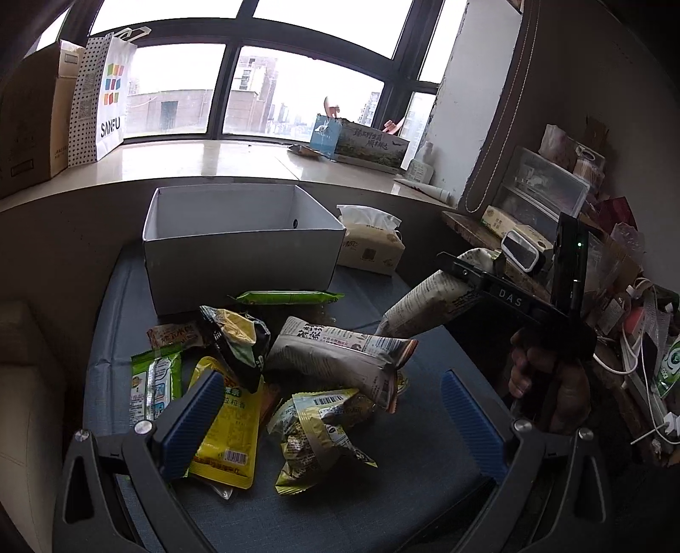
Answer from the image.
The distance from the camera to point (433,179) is 84.0 centimeters.
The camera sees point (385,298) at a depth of 48.6 centimeters.
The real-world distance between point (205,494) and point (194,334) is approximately 19.2 centimeters.
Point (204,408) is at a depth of 8.7 centimeters.
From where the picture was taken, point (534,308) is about 16.0 centimeters away.
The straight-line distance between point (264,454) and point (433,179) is 95.0 centimeters.
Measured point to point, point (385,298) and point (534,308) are 33.1 centimeters apart.
